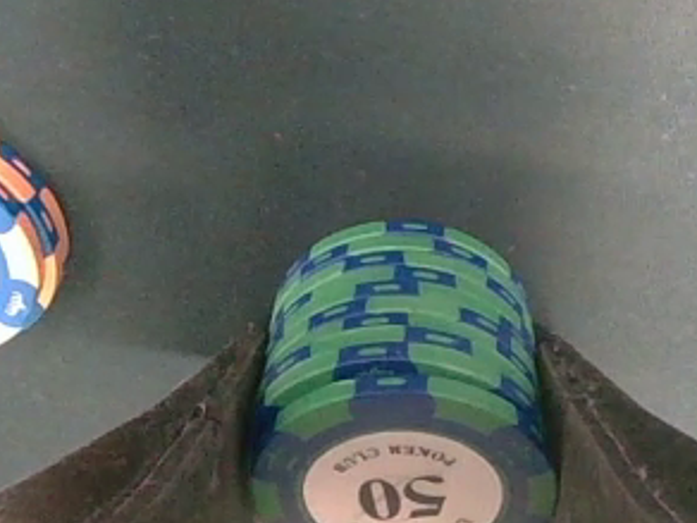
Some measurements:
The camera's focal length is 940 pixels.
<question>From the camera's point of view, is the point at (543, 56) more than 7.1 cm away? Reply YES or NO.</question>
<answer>YES</answer>
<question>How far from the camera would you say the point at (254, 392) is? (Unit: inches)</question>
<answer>5.1</answer>
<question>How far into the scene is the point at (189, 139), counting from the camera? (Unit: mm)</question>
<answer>130</answer>
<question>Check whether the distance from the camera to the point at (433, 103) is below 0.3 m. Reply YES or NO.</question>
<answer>YES</answer>
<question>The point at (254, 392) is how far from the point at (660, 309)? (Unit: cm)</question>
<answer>6.3</answer>
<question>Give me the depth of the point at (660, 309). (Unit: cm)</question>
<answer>14.3</answer>
